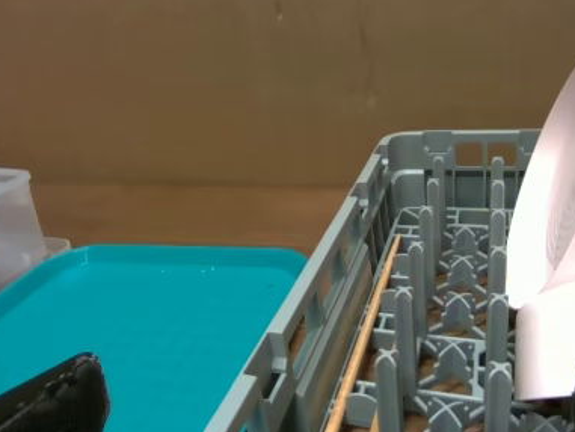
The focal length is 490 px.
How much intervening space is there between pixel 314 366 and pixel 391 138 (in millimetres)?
285

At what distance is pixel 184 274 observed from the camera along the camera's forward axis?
0.515 metres

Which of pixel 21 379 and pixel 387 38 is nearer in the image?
pixel 21 379

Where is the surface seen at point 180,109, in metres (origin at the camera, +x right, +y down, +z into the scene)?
(-0.147, -0.149, 0.698)

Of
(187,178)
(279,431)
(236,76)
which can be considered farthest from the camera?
(187,178)

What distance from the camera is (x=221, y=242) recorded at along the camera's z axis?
0.569m

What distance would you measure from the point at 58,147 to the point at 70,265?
13.09 inches

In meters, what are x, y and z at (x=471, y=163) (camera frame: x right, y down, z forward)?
(0.192, -0.054, 0.491)

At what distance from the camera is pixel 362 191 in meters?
0.409

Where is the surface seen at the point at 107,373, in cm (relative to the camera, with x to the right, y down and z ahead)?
(-13.8, 12.2, 39.9)

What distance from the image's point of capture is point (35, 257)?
0.566 metres

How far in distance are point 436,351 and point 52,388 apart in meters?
0.302

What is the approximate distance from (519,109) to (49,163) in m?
0.729

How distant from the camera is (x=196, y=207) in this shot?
26.27 inches

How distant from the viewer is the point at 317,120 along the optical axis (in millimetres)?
625

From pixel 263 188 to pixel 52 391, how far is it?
2.013 ft

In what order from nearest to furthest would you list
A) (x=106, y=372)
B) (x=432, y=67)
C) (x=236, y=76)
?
(x=106, y=372) → (x=432, y=67) → (x=236, y=76)

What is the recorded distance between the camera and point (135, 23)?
2.174 feet

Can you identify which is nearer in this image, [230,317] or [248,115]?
[230,317]

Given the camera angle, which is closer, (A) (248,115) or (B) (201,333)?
(B) (201,333)

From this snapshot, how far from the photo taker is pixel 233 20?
1.997ft

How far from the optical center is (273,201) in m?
0.651

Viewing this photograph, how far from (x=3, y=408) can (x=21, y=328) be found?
456mm
